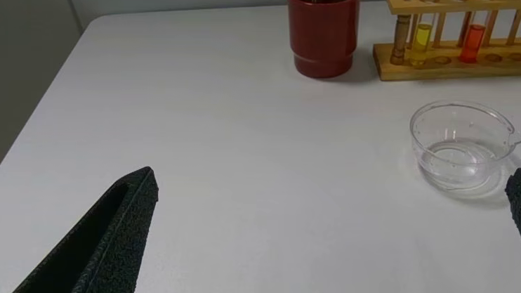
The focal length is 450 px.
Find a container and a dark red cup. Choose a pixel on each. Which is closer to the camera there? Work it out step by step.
Container: pixel (467, 137), depth ≈ 43.4 cm
Dark red cup: pixel (326, 48), depth ≈ 49.1 cm
Compare the depths: 43.4 < 49.1
Answer: container
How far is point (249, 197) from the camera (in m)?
0.392
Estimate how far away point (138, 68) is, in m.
0.549
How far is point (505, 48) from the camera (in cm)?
52.3
